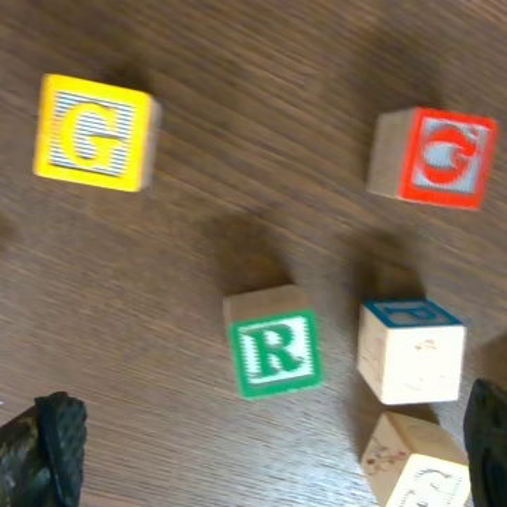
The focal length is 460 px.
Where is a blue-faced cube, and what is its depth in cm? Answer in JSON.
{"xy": [410, 333], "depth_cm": 16.4}
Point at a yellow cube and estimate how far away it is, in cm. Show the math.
Location: (97, 131)
Opposite edges: (87, 183), (105, 84)
Size in pixels = sqrt((105 - 87)^2 + (183 - 84)^2) = 101 px
Actual size ≈ 3.0 cm
Depth = focal length * actual size / size in pixels = 460 * 3.0 / 101 = 13.7 cm
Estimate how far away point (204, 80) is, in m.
0.167
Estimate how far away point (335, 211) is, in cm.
18.3
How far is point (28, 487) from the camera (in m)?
0.072
